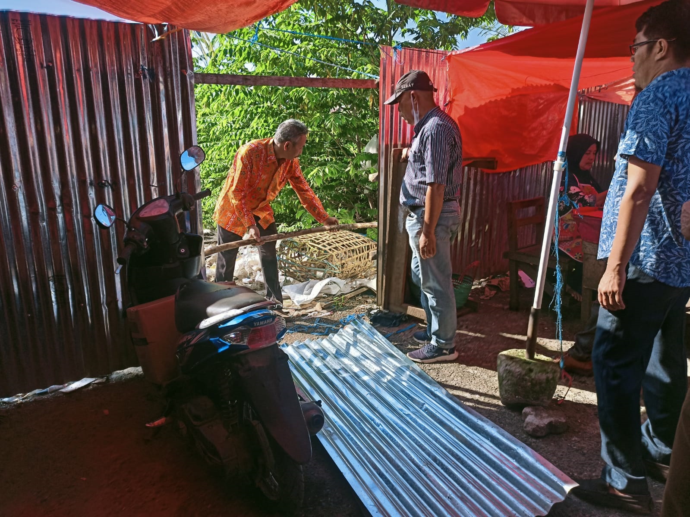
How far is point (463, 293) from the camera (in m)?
4.95
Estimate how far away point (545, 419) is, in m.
2.81
